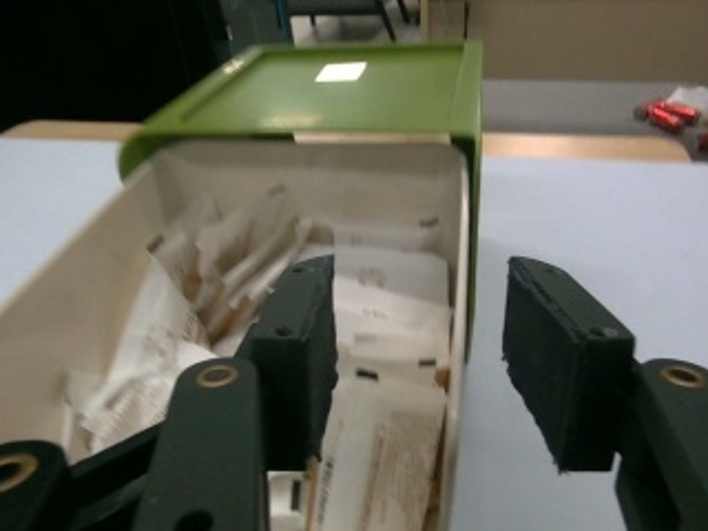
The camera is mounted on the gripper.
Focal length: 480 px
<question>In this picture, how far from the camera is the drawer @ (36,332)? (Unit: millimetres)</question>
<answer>156</answer>
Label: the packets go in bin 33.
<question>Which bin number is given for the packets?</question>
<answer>The packets go in bin 33.</answer>
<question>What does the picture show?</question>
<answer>A black two-fingered gripper reaches toward an open green and white container filled with small paper packets on a white tabletop.</answer>
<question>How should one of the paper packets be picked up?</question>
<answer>Pinch it gently by an edge.</answer>
